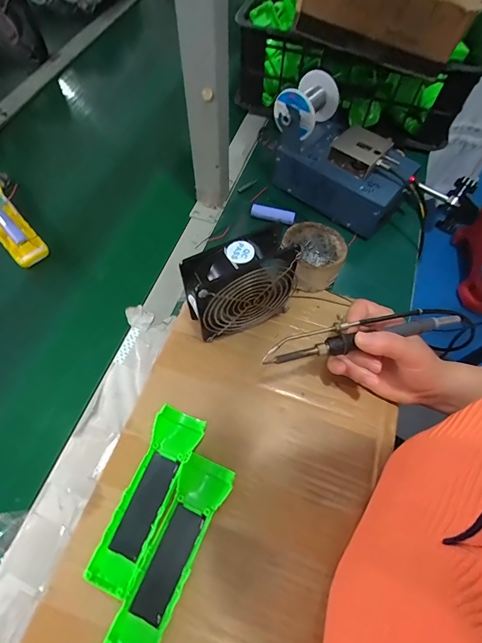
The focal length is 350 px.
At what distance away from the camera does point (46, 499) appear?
1.161 feet

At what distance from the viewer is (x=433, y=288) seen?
1424 millimetres

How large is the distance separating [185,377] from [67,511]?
17.5cm

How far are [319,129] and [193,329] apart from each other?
0.358 meters

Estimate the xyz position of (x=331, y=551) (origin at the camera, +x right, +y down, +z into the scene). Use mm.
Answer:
(87, 219, 333)

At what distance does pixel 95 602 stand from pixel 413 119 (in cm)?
80.5

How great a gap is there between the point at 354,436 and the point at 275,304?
172 millimetres

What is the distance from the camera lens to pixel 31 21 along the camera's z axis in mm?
693

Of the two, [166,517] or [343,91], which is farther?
[343,91]

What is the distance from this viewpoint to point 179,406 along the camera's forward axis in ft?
1.301

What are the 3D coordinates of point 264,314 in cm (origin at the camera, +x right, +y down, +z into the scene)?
(2.9, -0.9, 42.6)

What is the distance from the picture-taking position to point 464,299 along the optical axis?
4.301 feet

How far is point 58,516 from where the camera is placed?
13.64 inches

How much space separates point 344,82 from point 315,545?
69.9cm

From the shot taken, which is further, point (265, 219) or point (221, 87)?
point (265, 219)

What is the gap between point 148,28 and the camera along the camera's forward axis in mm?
908

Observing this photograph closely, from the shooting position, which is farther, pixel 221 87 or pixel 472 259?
pixel 472 259

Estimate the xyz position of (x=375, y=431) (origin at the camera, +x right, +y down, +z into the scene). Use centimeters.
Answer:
(15.0, 12.2, 38.9)

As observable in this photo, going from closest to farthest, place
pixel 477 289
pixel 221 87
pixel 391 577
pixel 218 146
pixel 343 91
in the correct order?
pixel 391 577, pixel 221 87, pixel 218 146, pixel 343 91, pixel 477 289

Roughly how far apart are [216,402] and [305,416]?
10.2cm

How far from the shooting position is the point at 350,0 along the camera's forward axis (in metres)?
0.463

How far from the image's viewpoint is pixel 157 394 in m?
0.403

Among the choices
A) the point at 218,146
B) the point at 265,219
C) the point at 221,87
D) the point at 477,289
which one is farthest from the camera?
the point at 477,289
